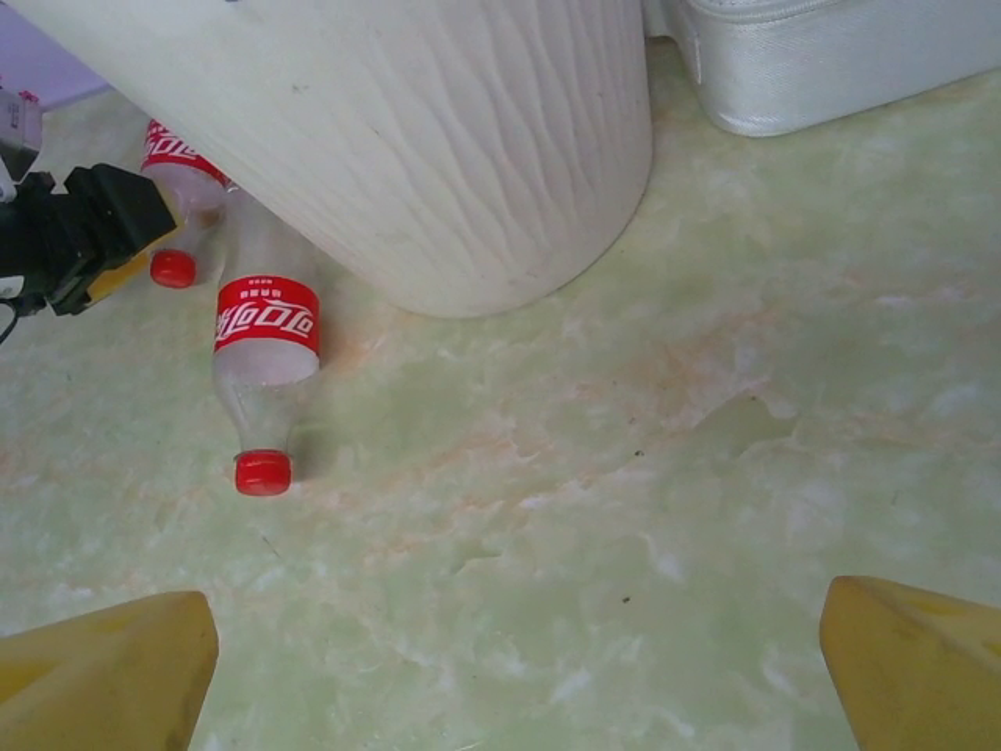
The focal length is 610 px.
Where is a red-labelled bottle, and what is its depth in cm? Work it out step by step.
Location: (266, 360)
Endpoints: (216, 338), (318, 347)
Size in pixels = sqrt((318 - 216)^2 + (347 - 338)^2) = 102 px
Physical size: about 5.8 cm
Depth = focal length * physical size / size in pixels = 610 * 5.8 / 102 = 34.7 cm
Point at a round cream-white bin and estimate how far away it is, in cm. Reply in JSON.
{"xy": [457, 144], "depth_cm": 24.5}
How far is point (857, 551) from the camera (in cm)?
26.3
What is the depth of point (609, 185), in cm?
31.5
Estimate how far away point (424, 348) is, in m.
0.382
